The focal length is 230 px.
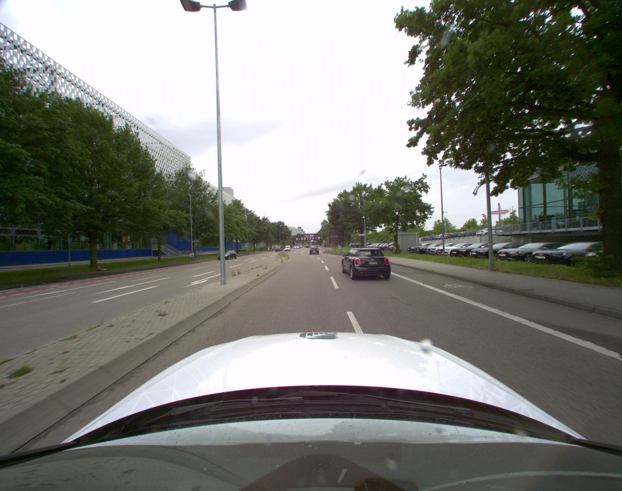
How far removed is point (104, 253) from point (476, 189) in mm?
54081

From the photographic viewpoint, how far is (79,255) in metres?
36.6

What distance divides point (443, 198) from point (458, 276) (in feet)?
45.4

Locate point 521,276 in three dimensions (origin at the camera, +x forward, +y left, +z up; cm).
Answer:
(882, -780, -122)

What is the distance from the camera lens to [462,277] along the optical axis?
9.60 meters

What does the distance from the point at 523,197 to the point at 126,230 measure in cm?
6785

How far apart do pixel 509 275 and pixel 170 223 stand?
123 ft

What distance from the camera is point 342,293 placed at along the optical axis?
284 inches

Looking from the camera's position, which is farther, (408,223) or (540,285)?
(408,223)

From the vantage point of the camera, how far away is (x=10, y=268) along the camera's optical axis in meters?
26.2

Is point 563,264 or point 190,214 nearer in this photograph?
point 563,264

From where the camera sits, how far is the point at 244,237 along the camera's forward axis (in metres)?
60.7

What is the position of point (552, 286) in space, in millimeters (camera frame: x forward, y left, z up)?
(6947, -7084, -1248)

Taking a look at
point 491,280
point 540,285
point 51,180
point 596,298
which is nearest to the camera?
point 596,298

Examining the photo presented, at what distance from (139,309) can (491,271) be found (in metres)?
13.2

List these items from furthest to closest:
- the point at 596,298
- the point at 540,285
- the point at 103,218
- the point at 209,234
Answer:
the point at 209,234, the point at 103,218, the point at 540,285, the point at 596,298

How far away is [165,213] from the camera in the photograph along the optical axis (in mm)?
30460

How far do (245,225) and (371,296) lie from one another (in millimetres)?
63579

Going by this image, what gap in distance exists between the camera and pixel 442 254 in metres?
21.1

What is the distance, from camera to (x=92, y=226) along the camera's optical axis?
2410cm

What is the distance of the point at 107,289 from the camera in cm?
1048

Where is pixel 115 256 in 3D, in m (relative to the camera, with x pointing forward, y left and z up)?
(43.12, 37.05, -2.30)

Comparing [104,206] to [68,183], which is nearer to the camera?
[68,183]
